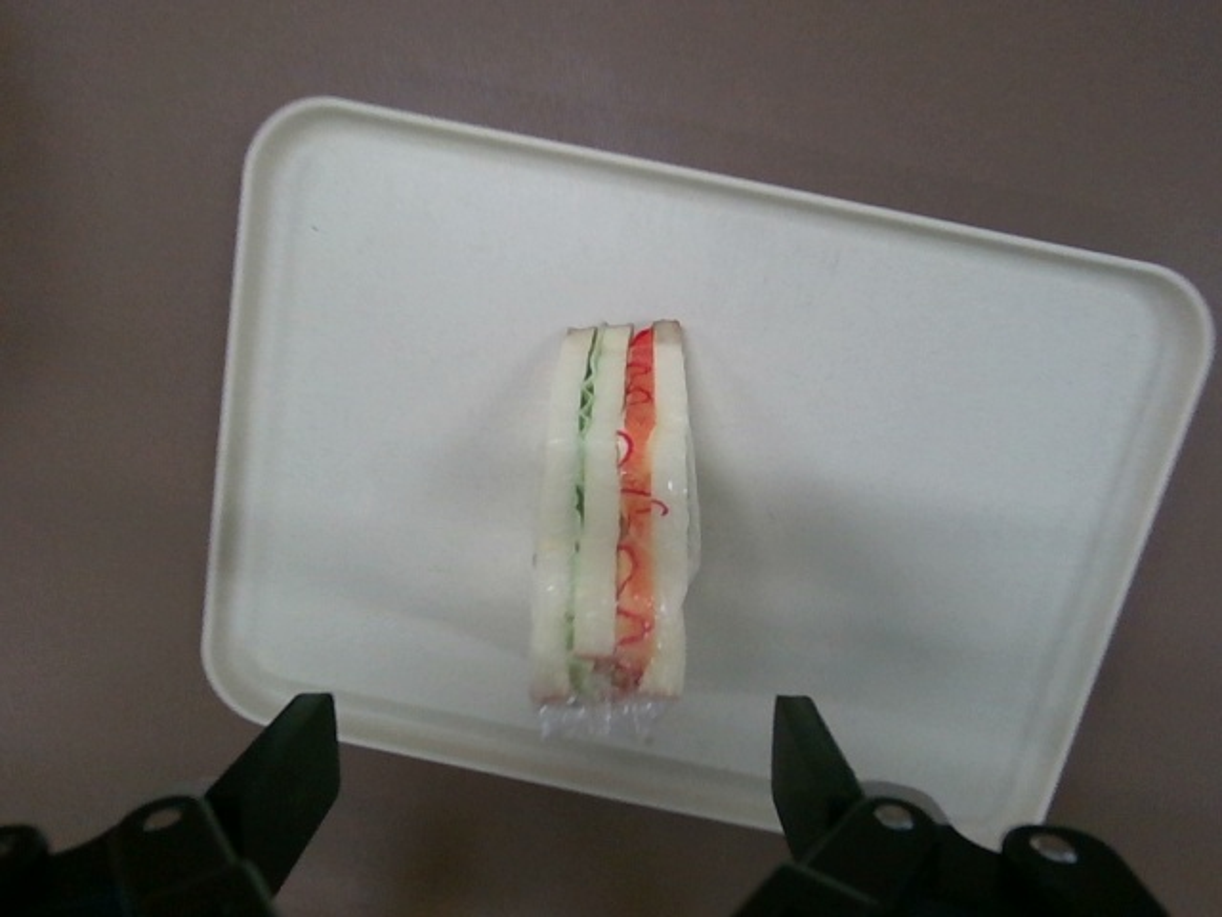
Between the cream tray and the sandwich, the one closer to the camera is the sandwich.
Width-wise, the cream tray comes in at 26.7 centimeters.
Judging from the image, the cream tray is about 38.0 centimeters long.
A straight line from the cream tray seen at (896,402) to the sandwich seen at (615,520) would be 13.2 centimeters long.
